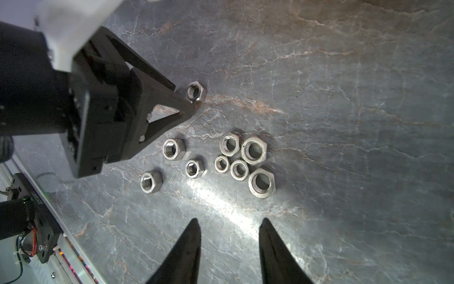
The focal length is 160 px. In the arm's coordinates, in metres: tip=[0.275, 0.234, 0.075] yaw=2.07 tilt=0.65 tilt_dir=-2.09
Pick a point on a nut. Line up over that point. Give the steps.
Nut: at (262, 185)
Where the gripper would land: (253, 200)
Offset right in the image ~ 0.009 m
Offset up in the image ~ 0.014 m
Image right, in the arm's axes = (cos(yaw), sin(yaw)) = (cos(2.07), sin(2.07)) = (-0.479, 0.878)
Image up, in the arm's axes = (-sin(yaw), cos(yaw)) = (-0.878, -0.479)
Move = offset right * image right + offset up * image up = 0.009 * (-0.479, 0.878) + 0.014 * (-0.878, -0.479) = (-0.017, 0.001) m
Goal = tip + move = (0.275, 0.234) + (-0.017, 0.001) = (0.258, 0.235) m
Distance to move = sqrt((-0.017)**2 + 0.001**2) = 0.017 m
Lined up before the move (within 0.02 m)? 0.017 < 0.02, so yes
